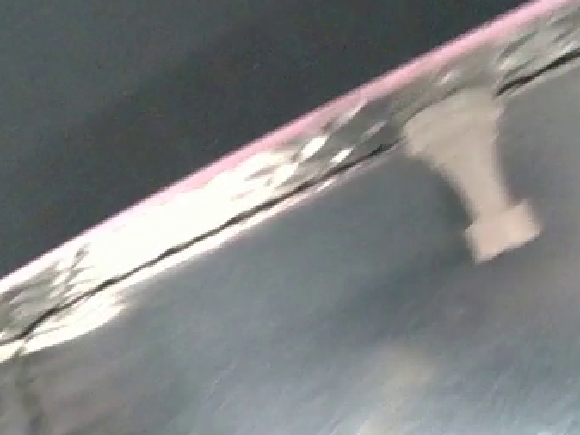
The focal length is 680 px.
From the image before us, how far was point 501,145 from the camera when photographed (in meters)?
0.131

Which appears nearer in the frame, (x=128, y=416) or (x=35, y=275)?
(x=35, y=275)

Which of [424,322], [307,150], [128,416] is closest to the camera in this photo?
[307,150]

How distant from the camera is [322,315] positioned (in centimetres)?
14.1

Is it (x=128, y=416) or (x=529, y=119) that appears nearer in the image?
(x=529, y=119)

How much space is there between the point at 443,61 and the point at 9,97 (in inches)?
4.77

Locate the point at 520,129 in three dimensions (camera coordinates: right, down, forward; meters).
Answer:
(0.044, -0.016, 0.130)

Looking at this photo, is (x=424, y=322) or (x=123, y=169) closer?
(x=424, y=322)

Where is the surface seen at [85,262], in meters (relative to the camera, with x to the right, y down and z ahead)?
(-0.038, 0.008, 0.123)

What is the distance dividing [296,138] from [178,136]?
0.206 feet

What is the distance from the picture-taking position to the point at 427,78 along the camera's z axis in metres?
0.096

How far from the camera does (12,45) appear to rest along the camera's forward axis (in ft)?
0.559

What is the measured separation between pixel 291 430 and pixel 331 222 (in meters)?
0.046

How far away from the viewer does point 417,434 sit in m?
0.135

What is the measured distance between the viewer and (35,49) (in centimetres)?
16.8

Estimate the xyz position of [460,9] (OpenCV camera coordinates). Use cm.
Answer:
(3.4, -4.1, 13.6)

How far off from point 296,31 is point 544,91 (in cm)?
5.2

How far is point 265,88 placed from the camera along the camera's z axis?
5.87 inches

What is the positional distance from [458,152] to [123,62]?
84 mm

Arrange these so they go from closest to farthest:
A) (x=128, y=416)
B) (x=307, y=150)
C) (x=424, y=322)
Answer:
(x=307, y=150), (x=424, y=322), (x=128, y=416)

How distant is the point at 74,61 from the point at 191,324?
0.070m

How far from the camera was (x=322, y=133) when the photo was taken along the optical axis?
103 mm

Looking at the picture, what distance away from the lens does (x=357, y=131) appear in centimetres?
11.2
